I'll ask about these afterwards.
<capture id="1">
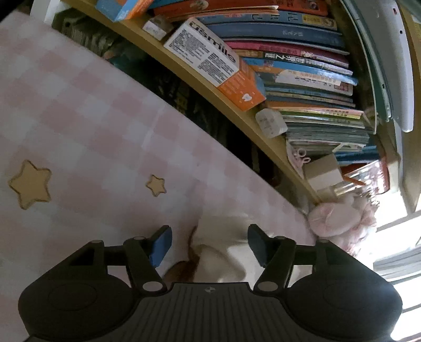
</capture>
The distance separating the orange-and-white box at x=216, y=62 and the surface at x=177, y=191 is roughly 6.2 inches.
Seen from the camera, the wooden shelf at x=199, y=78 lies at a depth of 8.6 inches.
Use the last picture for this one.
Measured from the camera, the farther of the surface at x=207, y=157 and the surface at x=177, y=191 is the surface at x=207, y=157.
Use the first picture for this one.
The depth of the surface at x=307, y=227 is 16.2 inches.
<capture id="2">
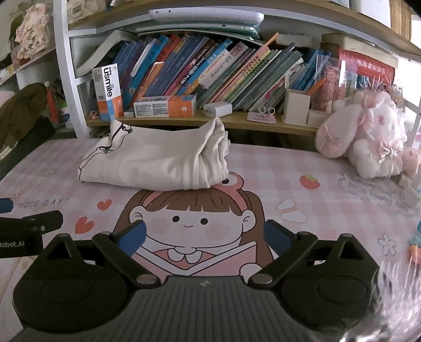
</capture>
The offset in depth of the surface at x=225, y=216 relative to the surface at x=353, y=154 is -2.0 inches.
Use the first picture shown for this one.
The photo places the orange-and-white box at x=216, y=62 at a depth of 8.1 inches.
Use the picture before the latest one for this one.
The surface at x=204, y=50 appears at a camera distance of 7.5 inches.
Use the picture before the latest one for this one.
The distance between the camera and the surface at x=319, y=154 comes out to 14.8 inches.
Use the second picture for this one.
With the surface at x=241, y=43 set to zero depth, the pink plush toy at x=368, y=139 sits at -4.2 inches.
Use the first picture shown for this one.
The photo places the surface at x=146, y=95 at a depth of 7.9 inches.
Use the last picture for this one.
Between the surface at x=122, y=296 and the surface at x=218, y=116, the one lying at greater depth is the surface at x=218, y=116.
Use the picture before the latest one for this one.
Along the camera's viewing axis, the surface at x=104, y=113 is 6.2 inches out.
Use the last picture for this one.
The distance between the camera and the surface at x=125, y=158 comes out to 11.3 inches.
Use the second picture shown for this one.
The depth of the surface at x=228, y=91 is 17.4 inches.
